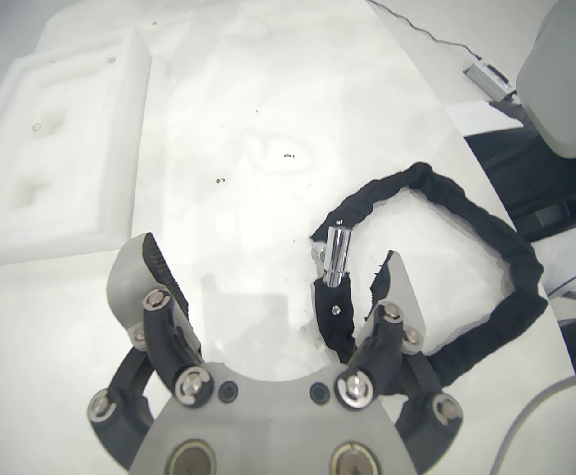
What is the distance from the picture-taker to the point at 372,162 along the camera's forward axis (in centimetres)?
23.4

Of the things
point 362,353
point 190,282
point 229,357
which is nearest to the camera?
point 362,353

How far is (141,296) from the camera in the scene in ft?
0.278

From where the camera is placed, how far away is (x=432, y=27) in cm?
121.6

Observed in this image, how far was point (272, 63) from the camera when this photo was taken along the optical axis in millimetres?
288

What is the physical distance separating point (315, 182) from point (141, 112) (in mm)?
240

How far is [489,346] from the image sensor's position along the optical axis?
0.159 m

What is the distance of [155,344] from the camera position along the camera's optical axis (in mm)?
71

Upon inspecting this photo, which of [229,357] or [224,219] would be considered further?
[224,219]

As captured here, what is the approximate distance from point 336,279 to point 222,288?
3.98 inches

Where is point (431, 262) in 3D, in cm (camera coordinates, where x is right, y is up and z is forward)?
(14.6, -1.9, 19.7)

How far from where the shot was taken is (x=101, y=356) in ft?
0.590

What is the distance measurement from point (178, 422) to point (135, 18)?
567mm

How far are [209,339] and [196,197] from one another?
14.0 cm

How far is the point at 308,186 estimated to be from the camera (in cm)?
22.7

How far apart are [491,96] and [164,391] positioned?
1783mm

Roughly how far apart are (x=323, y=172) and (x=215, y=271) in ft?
0.498

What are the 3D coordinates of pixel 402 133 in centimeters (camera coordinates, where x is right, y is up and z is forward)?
(14.9, 12.6, 24.5)

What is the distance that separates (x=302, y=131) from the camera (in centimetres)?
25.0

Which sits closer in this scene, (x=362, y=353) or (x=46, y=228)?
(x=362, y=353)

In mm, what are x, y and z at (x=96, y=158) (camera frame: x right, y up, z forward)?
(-175, 81, 200)

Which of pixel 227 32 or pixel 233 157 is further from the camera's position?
pixel 227 32

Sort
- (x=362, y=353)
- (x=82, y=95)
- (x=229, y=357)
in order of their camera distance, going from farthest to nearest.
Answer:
(x=82, y=95)
(x=229, y=357)
(x=362, y=353)
